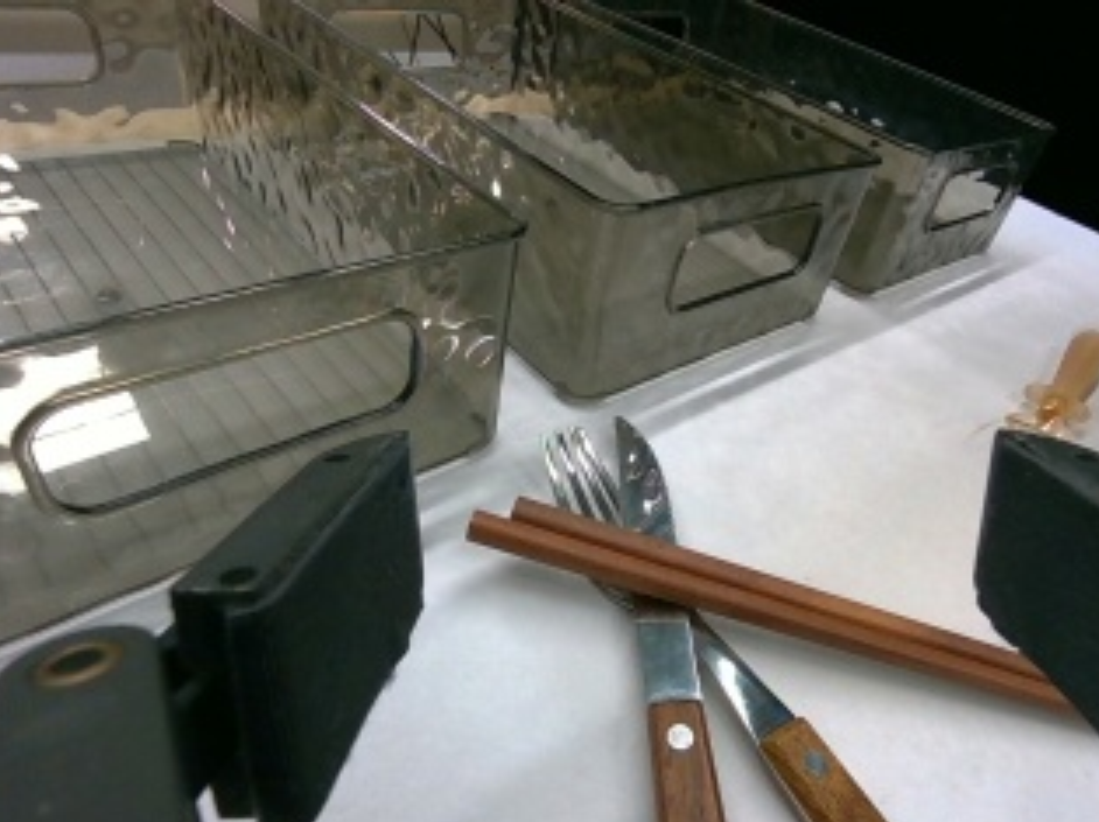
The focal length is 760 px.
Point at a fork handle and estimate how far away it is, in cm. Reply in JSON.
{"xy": [687, 802], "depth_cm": 15.7}
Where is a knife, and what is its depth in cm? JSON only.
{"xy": [827, 795], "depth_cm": 16.3}
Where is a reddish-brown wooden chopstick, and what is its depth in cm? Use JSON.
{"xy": [785, 606], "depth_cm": 19.9}
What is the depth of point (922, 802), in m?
0.179
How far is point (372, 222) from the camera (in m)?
0.262
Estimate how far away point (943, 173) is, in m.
0.358
